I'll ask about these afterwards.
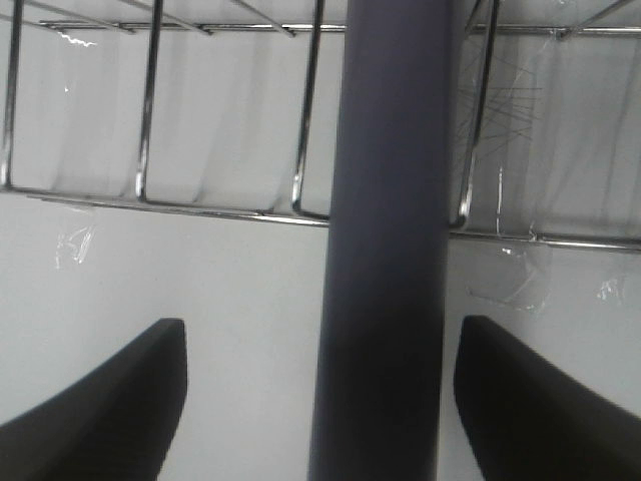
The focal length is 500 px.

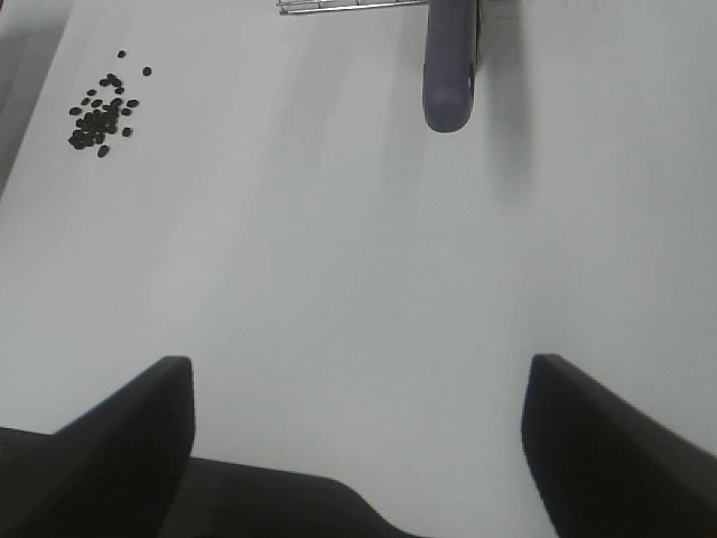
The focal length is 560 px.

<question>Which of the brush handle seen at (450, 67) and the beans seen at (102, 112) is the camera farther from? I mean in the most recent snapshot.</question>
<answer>the beans</answer>
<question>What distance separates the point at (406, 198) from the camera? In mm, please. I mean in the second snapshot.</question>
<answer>434 millimetres</answer>
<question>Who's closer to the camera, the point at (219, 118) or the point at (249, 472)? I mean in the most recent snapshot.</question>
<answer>the point at (249, 472)</answer>
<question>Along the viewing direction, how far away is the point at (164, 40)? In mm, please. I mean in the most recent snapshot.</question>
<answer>553 millimetres</answer>
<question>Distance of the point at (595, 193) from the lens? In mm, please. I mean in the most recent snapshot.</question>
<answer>403 millimetres</answer>
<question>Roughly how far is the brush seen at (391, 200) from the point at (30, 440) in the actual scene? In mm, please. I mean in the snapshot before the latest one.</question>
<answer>76 millimetres</answer>
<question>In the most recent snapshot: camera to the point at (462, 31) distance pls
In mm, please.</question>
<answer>321 millimetres</answer>
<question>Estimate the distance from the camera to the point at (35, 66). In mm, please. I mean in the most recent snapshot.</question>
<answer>579 millimetres</answer>
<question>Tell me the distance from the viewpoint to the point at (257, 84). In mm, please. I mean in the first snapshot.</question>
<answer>219 millimetres</answer>
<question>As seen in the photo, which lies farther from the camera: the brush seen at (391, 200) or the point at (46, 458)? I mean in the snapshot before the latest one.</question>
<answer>the brush seen at (391, 200)</answer>
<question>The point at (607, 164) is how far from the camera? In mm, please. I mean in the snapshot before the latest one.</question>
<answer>193 millimetres</answer>
